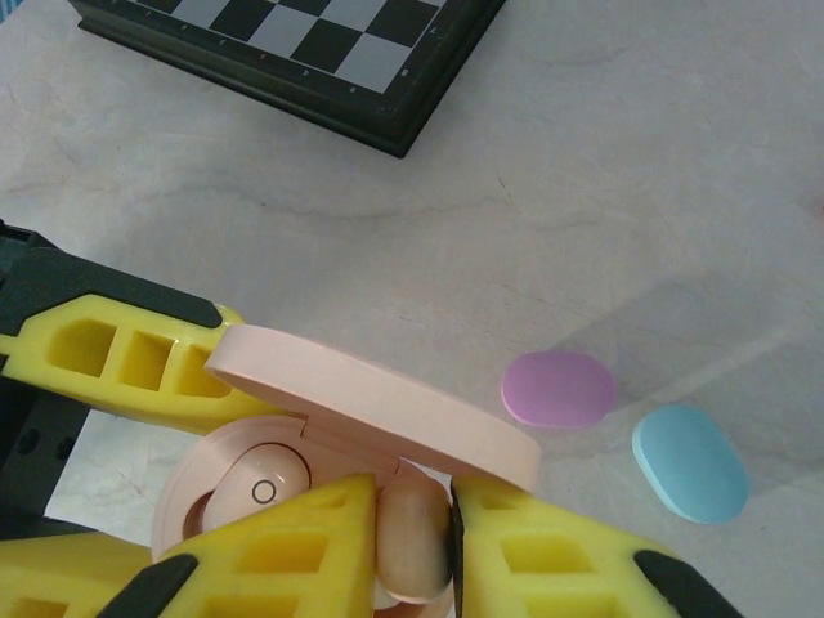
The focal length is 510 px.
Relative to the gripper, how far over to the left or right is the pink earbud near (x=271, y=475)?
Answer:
Left: 26 millimeters
